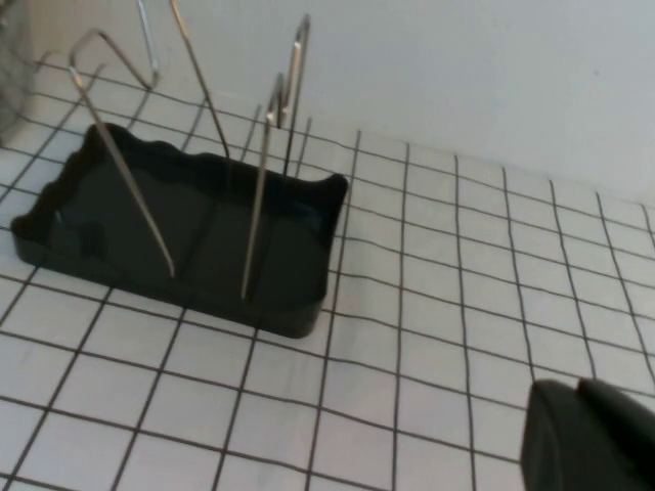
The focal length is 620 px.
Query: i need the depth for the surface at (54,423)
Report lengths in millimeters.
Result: 335
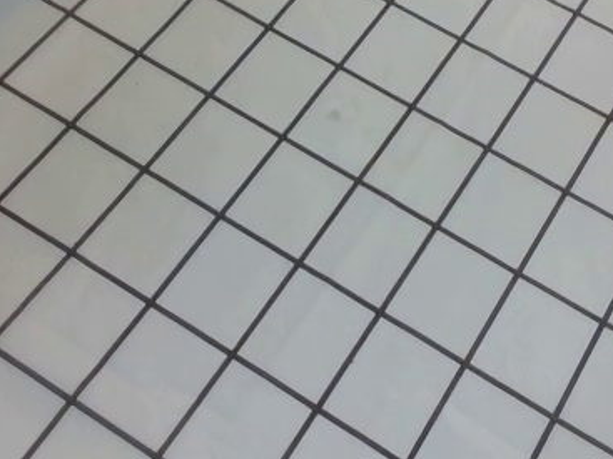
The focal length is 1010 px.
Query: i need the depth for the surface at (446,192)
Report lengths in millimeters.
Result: 443
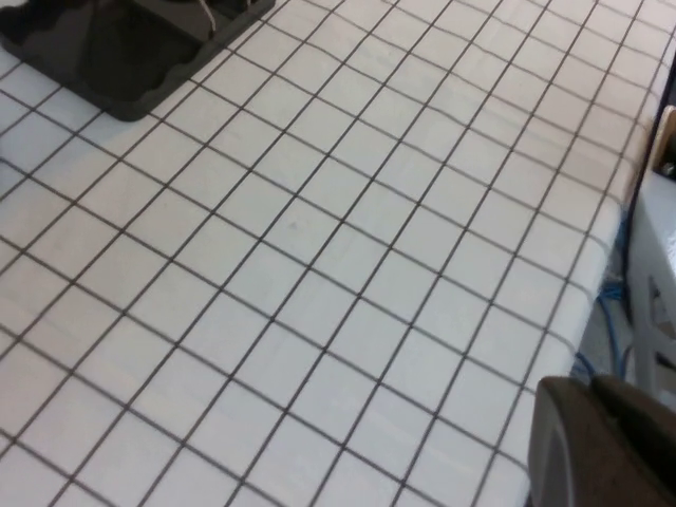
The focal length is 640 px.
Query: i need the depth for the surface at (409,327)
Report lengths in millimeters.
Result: 429
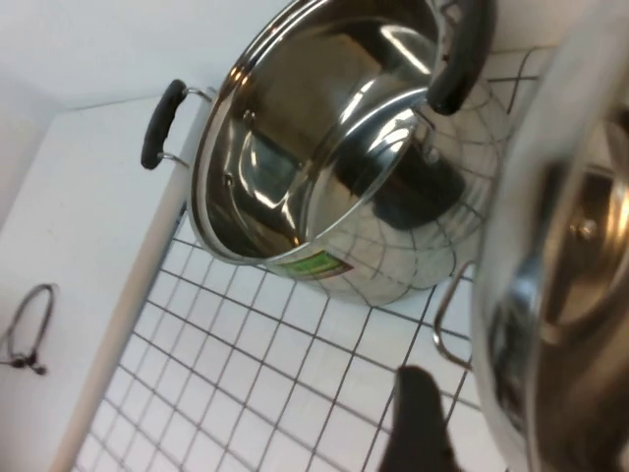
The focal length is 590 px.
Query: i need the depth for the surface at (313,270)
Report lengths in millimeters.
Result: 395
